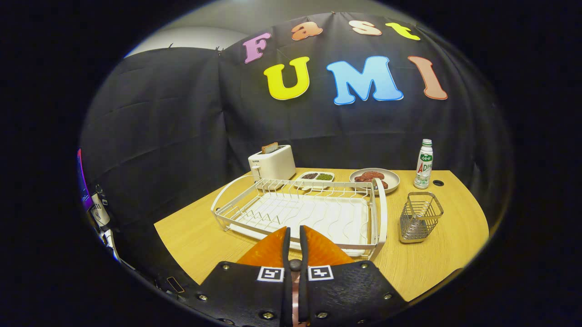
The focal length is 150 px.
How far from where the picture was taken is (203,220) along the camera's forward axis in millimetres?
437

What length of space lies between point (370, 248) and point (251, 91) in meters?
1.069

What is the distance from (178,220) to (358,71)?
1115 mm

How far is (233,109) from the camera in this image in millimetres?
900

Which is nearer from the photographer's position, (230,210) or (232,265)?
(232,265)

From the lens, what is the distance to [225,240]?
324mm

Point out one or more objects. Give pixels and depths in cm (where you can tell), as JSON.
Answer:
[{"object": "wooden bench", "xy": [196, 236], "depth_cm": 33.5}, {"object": "white dish rack", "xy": [300, 214], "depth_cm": 41.1}, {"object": "two-part dish", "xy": [317, 178]}, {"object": "toaster", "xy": [272, 163], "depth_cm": 58.1}, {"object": "bottle", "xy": [423, 164], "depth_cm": 37.3}, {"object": "plate", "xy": [393, 180], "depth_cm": 50.3}]

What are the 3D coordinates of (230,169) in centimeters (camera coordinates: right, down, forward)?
(-48.9, 0.2, 104.2)

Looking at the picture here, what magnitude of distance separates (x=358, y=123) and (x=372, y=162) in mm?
232

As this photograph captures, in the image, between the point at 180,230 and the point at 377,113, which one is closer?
the point at 180,230

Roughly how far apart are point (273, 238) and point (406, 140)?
730 millimetres

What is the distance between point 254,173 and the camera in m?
0.589

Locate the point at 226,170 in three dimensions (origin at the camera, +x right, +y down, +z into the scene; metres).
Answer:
(-0.508, 0.010, 1.018)

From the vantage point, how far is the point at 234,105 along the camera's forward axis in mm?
881

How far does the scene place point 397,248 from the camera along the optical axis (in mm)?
210

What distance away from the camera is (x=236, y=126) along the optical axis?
37.36 inches

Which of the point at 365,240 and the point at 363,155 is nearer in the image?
the point at 365,240

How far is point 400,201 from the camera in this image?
0.379 meters
